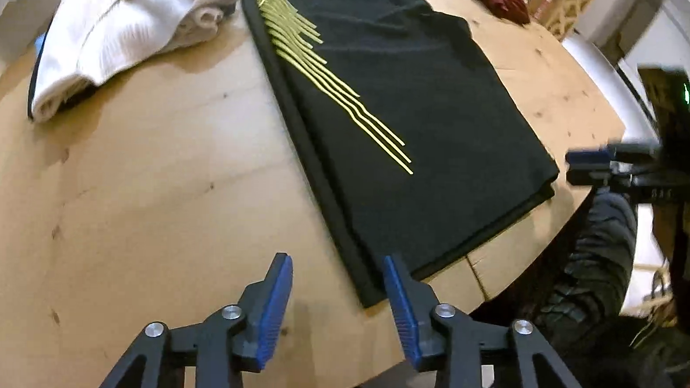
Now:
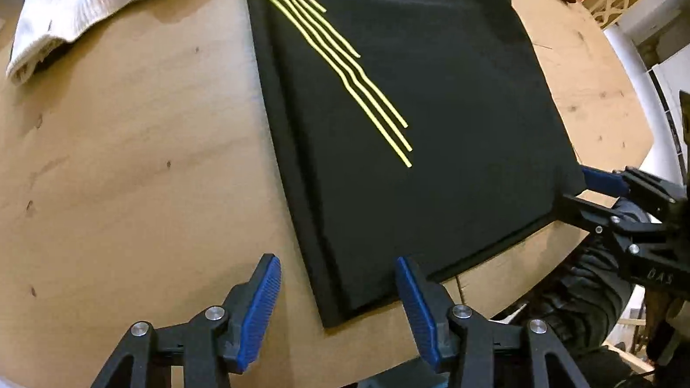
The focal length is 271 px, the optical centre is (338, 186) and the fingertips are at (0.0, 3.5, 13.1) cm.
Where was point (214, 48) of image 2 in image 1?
[239, 93]
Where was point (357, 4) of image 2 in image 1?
[350, 55]
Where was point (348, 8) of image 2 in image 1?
[343, 58]
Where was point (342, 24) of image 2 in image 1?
[341, 72]
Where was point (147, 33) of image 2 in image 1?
[173, 82]
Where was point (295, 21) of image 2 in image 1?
[304, 71]
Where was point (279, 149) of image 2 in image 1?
[308, 170]
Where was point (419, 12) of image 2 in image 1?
[400, 55]
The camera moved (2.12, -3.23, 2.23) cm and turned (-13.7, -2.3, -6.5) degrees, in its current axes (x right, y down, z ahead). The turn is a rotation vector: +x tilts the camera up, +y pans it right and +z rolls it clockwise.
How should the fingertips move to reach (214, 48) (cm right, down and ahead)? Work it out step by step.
Match in image 1: (239, 93)
Lens distortion: too large to triangulate
Estimated depth: about 14.6 cm
Right of the camera: about -8.0 cm
Down from the camera: about -9.0 cm
Offset = (right, down, depth) - fingertips = (-8.0, -9.0, 14.6) - (0.0, 3.5, 13.1) = (-8.0, -12.5, 1.5) cm
Is that point where the fingertips would close? no
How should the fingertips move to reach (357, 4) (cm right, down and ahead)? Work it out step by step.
Match in image 1: (350, 55)
Lens distortion: too large to triangulate
Estimated depth: about 16.0 cm
Right of the camera: about 1.4 cm
Down from the camera: about -12.9 cm
Offset = (right, down, depth) - fingertips = (1.4, -12.9, 16.0) - (0.0, 3.5, 13.1) = (1.4, -16.4, 2.9) cm
Is that point where the fingertips would close? no
